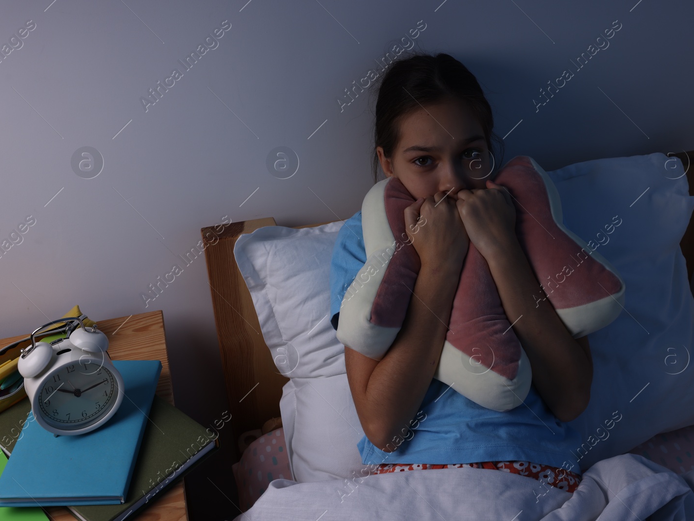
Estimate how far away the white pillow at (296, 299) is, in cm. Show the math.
Opposite edges: (289, 227), (289, 377)
Real size ≈ 29.0 cm
Size in pixels = 377 − 227 = 150 px
Focal length ≈ 520 px
Depth = focal length × real size / size in pixels = 520 × 29.0 / 150 = 100.5 cm
